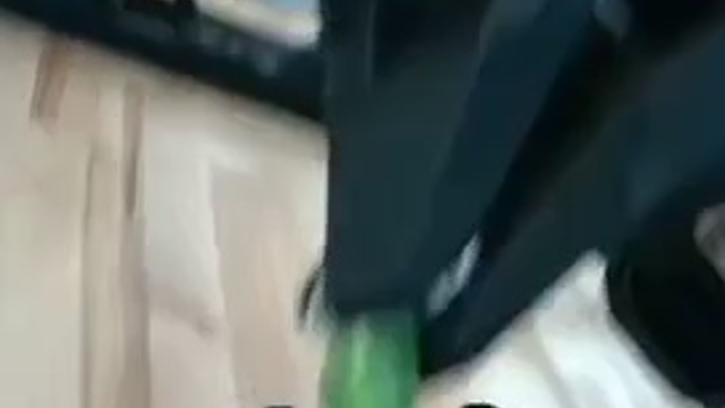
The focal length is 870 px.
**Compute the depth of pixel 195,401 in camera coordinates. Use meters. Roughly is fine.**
About 0.29 m from the camera.

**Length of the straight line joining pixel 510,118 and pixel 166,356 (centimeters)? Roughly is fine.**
approx 22 cm

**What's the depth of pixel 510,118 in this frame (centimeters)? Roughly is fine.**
10 cm from the camera.

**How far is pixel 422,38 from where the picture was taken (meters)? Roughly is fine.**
That's 0.11 m.

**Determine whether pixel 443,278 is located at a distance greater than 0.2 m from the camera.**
No

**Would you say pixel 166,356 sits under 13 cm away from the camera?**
No

